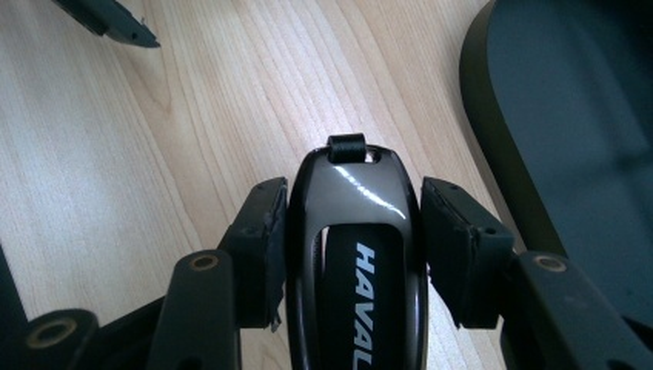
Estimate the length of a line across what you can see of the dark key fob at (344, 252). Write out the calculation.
Actual span ≈ 3.4 cm
Opposite edges: (287, 252), (422, 252)
Span in the image = 422 - 287 = 135 px
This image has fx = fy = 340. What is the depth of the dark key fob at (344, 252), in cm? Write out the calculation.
Distance from the camera = focal length * actual span / span in the image = 340 * 3.4 / 135 = 8.6 cm
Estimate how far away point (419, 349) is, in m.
0.084
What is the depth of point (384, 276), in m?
0.085
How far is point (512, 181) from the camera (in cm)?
19.5
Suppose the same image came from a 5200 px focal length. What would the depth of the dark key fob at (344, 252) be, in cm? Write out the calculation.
Distance from the camera = focal length * actual span / span in the image = 5200 * 3.4 / 135 = 131.0 cm
